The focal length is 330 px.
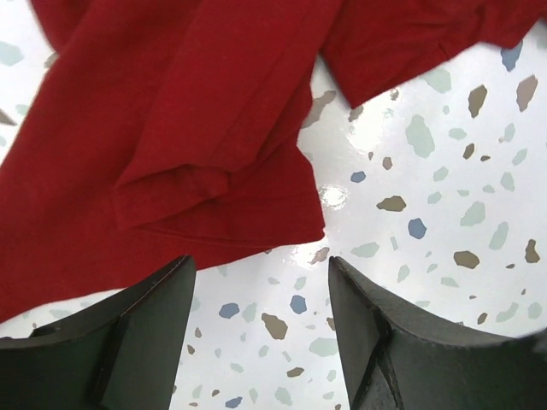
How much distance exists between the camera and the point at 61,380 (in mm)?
56

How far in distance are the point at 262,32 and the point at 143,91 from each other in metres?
0.073

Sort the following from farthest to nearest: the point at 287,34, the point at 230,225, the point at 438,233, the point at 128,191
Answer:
the point at 438,233 → the point at 230,225 → the point at 128,191 → the point at 287,34

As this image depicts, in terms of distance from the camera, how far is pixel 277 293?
9.52 inches

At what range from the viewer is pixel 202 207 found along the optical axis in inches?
8.09

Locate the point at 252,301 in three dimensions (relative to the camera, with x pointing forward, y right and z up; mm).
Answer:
(243, -19, -69)

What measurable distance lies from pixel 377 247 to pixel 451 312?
0.267 ft

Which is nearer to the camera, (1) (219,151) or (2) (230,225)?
(1) (219,151)

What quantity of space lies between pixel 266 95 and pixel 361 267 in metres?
0.139

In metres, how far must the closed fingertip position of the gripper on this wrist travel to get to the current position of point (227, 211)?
0.067

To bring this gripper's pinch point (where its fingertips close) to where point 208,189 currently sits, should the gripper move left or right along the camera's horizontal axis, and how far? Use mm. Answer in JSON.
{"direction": "left", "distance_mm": 34}

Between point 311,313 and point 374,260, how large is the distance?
0.061 meters

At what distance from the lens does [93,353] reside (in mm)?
65

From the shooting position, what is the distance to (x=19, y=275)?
0.759ft

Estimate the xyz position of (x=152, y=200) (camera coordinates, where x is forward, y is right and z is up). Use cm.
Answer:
(18.9, -7.2, 0.4)

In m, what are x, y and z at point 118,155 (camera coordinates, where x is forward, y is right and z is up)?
(0.188, -0.091, 0.029)

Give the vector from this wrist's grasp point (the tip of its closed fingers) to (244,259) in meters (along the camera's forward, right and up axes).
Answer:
(0.086, -0.016, -0.012)

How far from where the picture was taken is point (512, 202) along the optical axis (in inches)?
8.88

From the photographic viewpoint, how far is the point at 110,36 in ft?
0.551

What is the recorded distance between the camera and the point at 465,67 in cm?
20.1

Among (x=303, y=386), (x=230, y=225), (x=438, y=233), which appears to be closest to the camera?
(x=230, y=225)

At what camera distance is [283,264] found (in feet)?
0.772

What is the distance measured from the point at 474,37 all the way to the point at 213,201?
0.181 metres

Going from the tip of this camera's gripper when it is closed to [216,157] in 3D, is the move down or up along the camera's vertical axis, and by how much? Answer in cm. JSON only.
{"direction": "up", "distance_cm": 5.0}

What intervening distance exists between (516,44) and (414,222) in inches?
4.76

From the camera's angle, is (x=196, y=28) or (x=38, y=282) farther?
(x=38, y=282)

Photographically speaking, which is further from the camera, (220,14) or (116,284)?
(116,284)
